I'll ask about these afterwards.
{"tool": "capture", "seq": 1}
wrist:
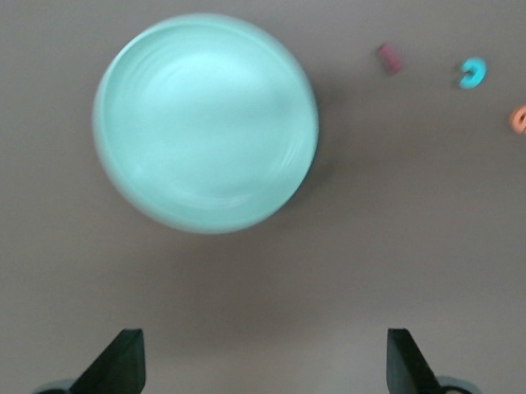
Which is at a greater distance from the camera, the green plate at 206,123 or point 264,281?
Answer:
point 264,281
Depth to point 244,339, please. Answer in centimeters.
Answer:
49.0 centimeters
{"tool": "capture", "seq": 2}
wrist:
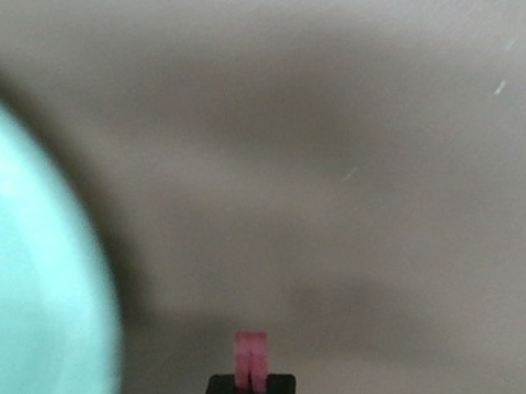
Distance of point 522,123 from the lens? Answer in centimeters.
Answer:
18.0 centimeters
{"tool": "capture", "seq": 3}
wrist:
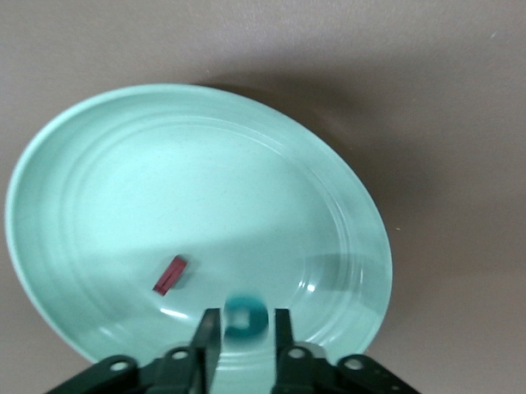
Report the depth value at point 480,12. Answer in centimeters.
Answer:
13.3 centimeters
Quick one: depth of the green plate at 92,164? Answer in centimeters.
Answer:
16.4 centimeters
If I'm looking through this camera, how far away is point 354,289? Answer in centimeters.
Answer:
17.2 centimeters
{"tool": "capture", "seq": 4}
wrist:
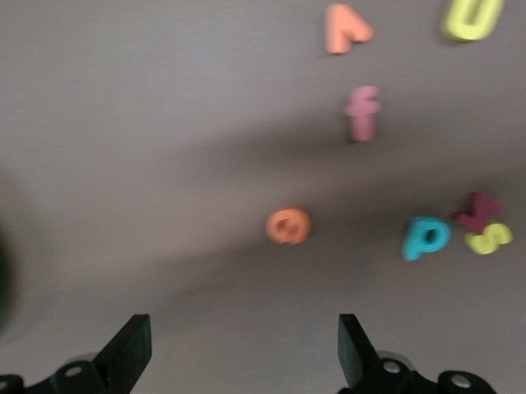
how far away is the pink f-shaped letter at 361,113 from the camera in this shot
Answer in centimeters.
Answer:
19.6 centimeters
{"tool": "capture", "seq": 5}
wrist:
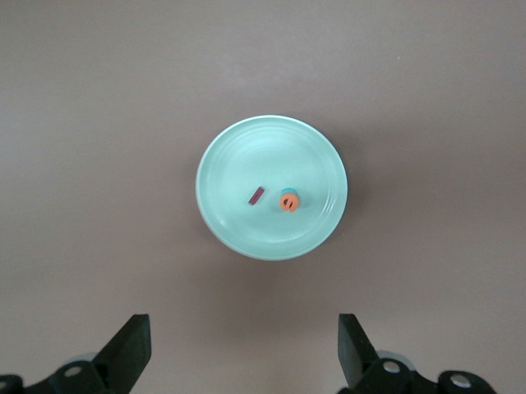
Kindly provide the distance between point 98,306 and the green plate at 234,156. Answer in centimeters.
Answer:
34.0 centimeters
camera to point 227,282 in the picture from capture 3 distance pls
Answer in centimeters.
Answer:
18.9 centimeters
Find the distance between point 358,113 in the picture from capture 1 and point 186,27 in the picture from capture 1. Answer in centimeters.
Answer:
17.5 centimeters
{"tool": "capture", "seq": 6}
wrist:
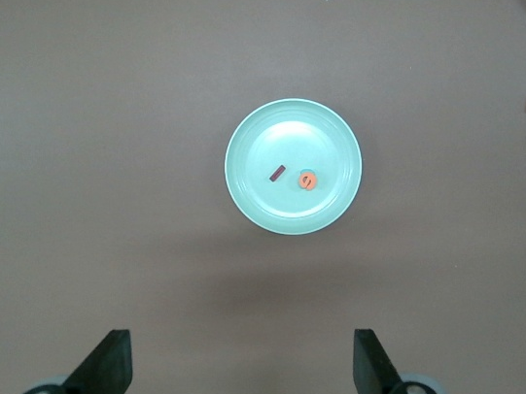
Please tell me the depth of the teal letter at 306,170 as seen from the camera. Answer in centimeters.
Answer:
55.9 centimeters
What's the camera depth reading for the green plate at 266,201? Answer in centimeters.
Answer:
56.7 centimeters
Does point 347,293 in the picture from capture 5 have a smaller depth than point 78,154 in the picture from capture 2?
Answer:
no
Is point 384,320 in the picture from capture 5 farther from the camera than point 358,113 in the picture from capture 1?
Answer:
yes
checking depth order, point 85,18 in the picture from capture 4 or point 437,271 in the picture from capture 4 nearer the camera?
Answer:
point 85,18 in the picture from capture 4
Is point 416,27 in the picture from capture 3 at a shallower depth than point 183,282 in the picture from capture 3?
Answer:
yes
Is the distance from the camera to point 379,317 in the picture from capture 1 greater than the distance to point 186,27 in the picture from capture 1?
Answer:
yes
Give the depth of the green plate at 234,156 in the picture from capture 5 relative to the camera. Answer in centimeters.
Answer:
42.4 centimeters
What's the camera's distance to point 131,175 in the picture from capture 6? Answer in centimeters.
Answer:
57.7 centimeters
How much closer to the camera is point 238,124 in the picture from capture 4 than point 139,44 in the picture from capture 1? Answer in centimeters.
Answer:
14.7 centimeters
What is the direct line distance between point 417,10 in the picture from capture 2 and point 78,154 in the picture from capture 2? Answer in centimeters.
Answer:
11.3 centimeters
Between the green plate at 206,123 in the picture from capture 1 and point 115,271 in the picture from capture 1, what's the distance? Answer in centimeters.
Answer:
19.7 centimeters
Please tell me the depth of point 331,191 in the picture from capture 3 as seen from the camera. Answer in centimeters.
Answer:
15.1 centimeters
